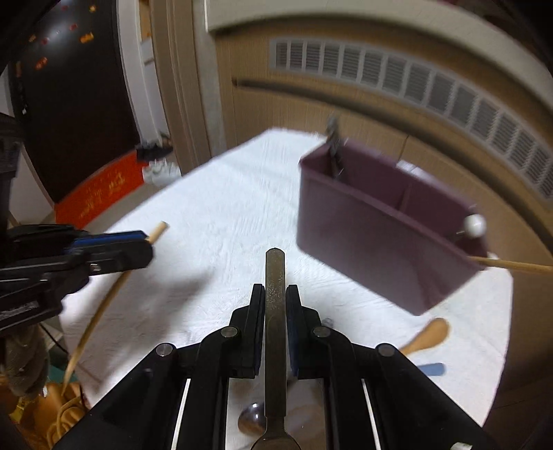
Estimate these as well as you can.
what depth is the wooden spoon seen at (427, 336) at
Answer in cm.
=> 16.4
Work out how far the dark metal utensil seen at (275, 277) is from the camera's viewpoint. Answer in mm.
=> 113
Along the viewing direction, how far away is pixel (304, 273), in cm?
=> 22.7
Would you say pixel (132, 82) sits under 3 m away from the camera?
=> Yes
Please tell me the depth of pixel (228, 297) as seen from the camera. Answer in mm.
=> 211
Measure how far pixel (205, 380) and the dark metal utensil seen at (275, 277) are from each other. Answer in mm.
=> 68
